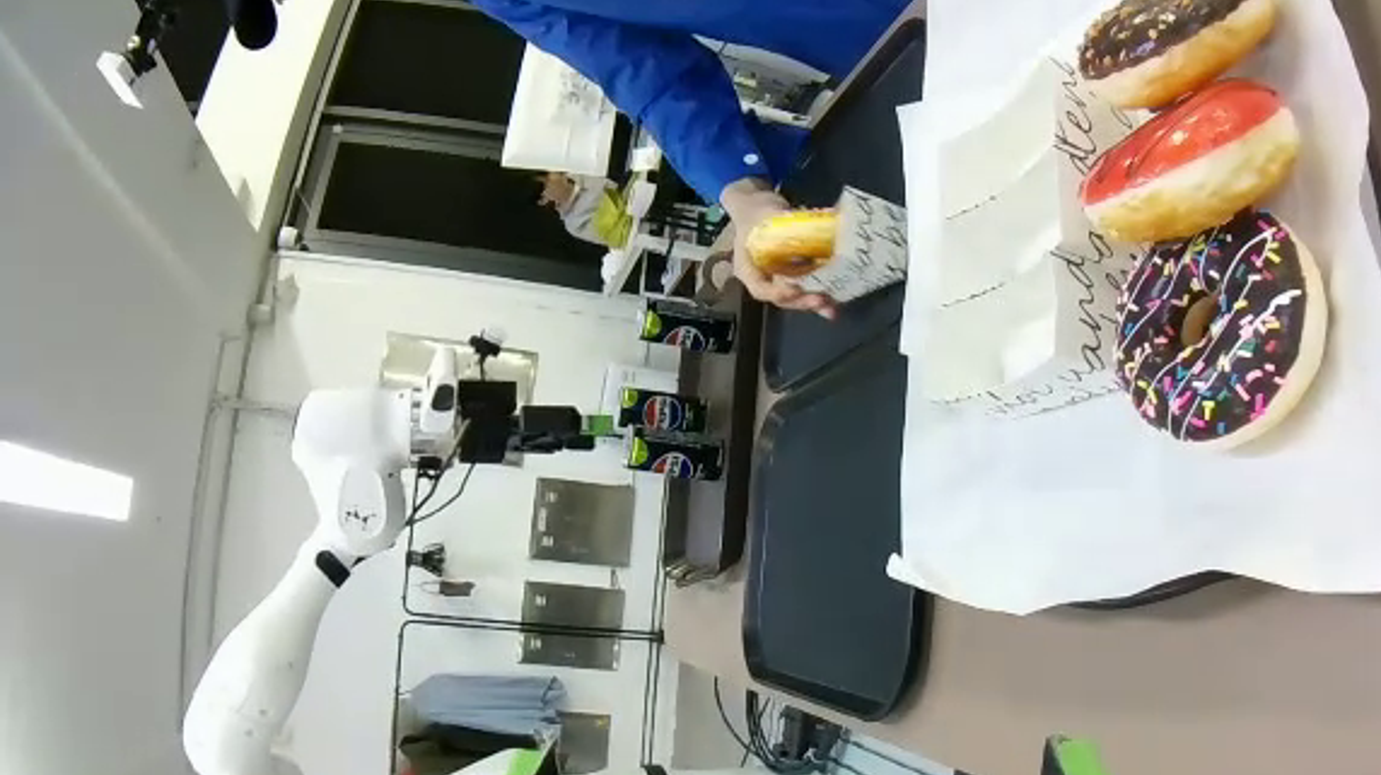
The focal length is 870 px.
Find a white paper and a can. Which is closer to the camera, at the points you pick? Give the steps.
White paper: at (1075, 503), depth: about 39.2 cm
Can: at (653, 411), depth: about 106.1 cm
Depths: 39.2 < 106.1
Closer: white paper
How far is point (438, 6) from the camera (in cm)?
391.6
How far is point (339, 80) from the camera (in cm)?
378.3
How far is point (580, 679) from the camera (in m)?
4.090
